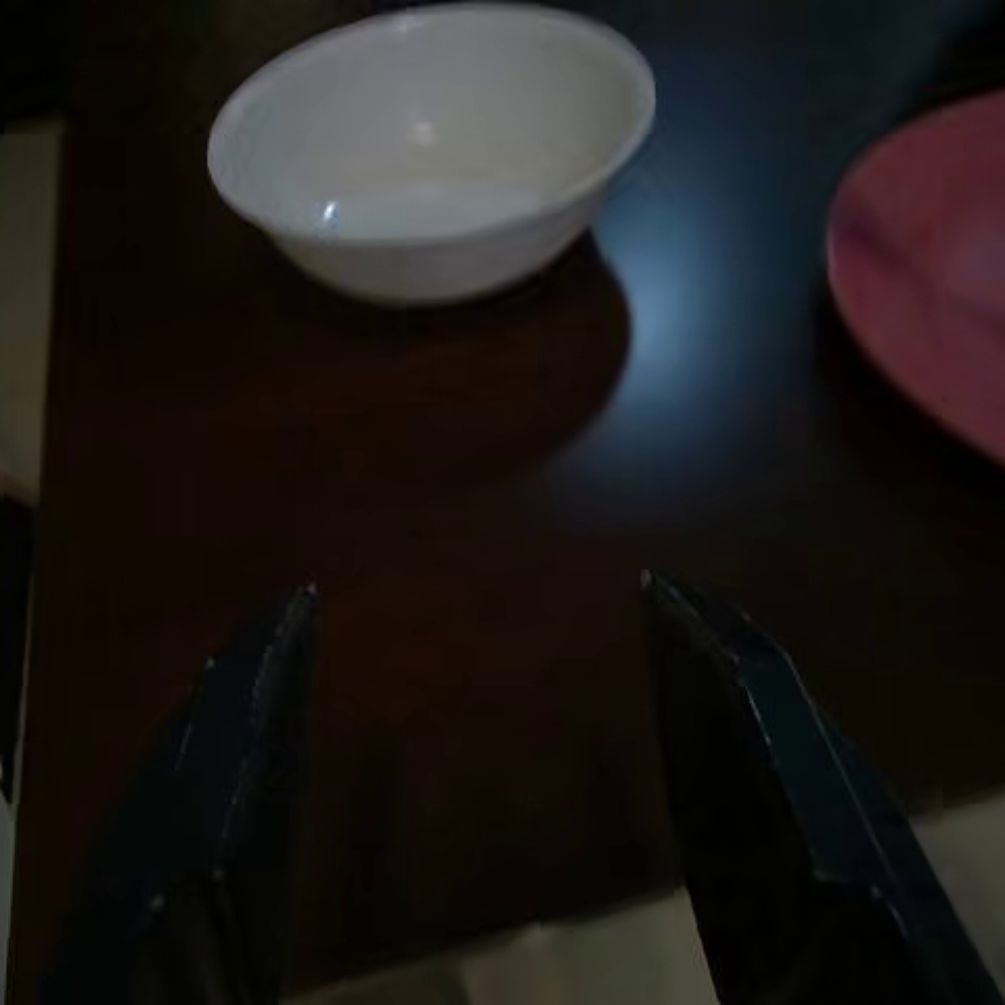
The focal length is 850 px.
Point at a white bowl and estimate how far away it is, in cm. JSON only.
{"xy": [440, 143], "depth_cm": 34.1}
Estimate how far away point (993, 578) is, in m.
0.21
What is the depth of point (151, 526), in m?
0.26
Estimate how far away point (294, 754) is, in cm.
9.2
